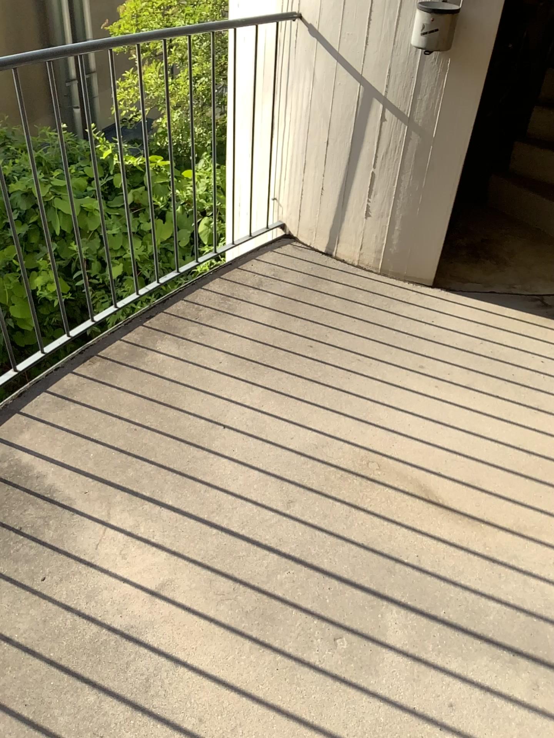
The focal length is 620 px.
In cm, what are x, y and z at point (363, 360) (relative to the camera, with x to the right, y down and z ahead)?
(34, -3, 244)

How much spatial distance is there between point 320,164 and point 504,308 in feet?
3.59

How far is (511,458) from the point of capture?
2.07m

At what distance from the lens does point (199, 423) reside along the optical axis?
2.10 meters

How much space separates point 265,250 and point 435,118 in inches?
39.9

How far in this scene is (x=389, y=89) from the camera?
256 cm

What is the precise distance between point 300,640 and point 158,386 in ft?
3.46

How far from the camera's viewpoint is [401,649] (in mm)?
1509

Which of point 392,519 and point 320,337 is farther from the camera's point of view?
point 320,337

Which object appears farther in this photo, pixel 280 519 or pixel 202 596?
pixel 280 519

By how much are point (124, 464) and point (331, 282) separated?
1.42 metres

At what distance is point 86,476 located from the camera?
6.12 feet

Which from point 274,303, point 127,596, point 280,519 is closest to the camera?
point 127,596

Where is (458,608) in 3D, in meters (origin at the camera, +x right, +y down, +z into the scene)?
(0.47, 0.63, 1.61)

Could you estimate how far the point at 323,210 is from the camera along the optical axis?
303cm

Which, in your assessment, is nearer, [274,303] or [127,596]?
[127,596]

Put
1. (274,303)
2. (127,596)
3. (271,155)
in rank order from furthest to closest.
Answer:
1. (271,155)
2. (274,303)
3. (127,596)

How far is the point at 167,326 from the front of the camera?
100 inches

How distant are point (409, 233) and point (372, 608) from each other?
180 cm

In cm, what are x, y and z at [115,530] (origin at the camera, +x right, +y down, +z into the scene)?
(-45, 46, 173)

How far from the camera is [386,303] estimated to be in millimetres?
2803

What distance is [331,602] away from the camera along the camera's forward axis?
1594mm

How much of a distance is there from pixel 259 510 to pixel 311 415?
0.46m
